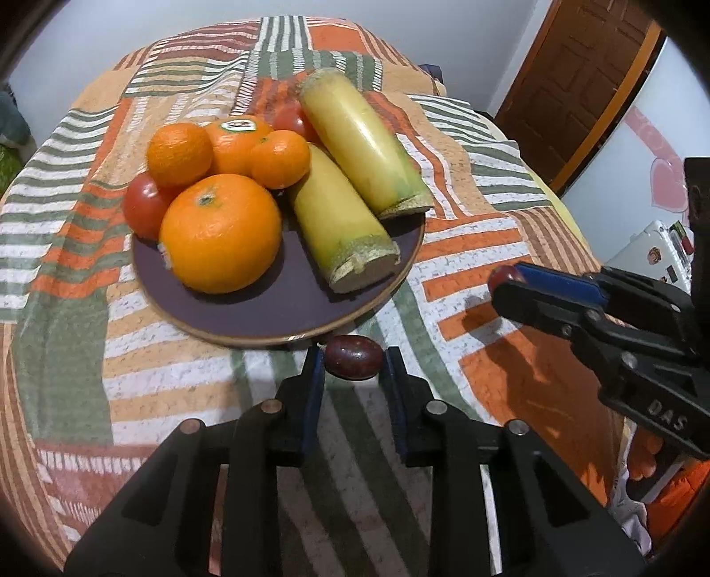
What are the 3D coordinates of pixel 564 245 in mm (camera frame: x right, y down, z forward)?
(200, -39, 204)

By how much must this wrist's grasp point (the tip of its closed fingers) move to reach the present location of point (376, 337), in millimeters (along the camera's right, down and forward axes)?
(10, -9, 4)

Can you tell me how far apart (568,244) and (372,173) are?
0.698 ft

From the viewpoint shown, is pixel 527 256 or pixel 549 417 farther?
pixel 527 256

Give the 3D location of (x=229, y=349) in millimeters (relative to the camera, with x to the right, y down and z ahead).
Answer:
(-59, 29, 116)

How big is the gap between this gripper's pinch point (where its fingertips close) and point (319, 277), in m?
0.046

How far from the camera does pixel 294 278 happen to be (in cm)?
14.1

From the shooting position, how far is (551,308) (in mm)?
92

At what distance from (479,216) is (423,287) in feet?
0.314

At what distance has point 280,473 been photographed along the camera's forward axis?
90mm

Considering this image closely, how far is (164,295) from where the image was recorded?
0.113 m

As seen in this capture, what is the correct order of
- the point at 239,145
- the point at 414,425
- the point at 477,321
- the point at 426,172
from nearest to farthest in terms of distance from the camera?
the point at 414,425 < the point at 239,145 < the point at 477,321 < the point at 426,172

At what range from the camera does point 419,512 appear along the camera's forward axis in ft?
0.268

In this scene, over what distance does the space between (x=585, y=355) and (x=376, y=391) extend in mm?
91

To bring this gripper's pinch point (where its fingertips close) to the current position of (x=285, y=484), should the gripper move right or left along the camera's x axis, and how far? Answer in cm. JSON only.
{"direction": "left", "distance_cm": 2.9}

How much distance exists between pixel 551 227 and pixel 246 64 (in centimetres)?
43.1

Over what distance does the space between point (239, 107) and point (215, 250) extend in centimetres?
21.9

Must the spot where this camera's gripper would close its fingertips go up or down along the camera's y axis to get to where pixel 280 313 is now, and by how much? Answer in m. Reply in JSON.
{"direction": "up", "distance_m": 0.022}

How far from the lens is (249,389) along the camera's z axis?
0.110 metres

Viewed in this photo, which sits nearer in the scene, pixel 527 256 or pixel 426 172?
pixel 527 256

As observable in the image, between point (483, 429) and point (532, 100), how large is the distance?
2.180 meters

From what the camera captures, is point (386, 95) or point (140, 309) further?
point (386, 95)

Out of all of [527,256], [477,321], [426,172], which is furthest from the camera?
[426,172]

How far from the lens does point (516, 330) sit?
5.81 inches

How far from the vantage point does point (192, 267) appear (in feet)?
0.334

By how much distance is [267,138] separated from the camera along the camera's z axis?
120 mm

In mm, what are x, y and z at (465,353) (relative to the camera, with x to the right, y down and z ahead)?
(58, 36, 135)
